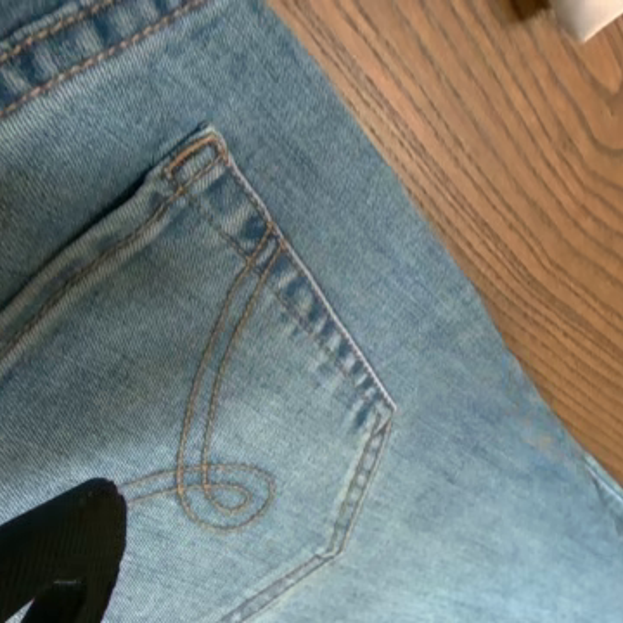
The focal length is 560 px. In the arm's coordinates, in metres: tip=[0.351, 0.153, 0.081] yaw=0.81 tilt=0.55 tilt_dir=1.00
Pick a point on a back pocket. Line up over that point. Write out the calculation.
Back pocket: pixel (166, 374)
Going straight down, the gripper lands at: (232, 332)
Error right in the picture ≈ -0.020 m
Error up in the picture ≈ -0.009 m
Picture right, in the arm's axes = (cos(yaw), sin(yaw)) = (cos(0.81), sin(0.81)) = (0.689, 0.724)
Picture up, in the arm's axes = (-sin(yaw), cos(yaw)) = (-0.724, 0.689)
Move = error right × picture right + error up × picture up = -0.020 × (0.689, 0.724) + (-0.009) × (-0.724, 0.689) = (-0.007, -0.021) m
Goal = tip + move = (0.351, 0.153) + (-0.007, -0.021) = (0.344, 0.132) m
Length of the move = √((-0.007)² + (-0.021)²) = 0.022 m
Already lined up (within 0.02 m)? 0.022 ≥ 0.02, so no
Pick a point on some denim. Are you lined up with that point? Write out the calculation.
Denim: pixel (161, 310)
Going straight down, the gripper lands at: (232, 332)
Error right in the picture ≈ -0.019 m
Error up in the picture ≈ 0.011 m
Picture right, in the arm's axes = (cos(yaw), sin(yaw)) = (cos(0.81), sin(0.81)) = (0.689, 0.724)
Picture up, in the arm's axes = (-sin(yaw), cos(yaw)) = (-0.724, 0.689)
Move = error right × picture right + error up × picture up = -0.019 × (0.689, 0.724) + 0.011 × (-0.724, 0.689) = (-0.021, -0.006) m
Goal = tip + move = (0.351, 0.153) + (-0.021, -0.006) = (0.330, 0.147) m
Length of the move = √((-0.021)² + (-0.006)²) = 0.022 m
Lined up (within 0.02 m)? 0.022 ≥ 0.02, so no
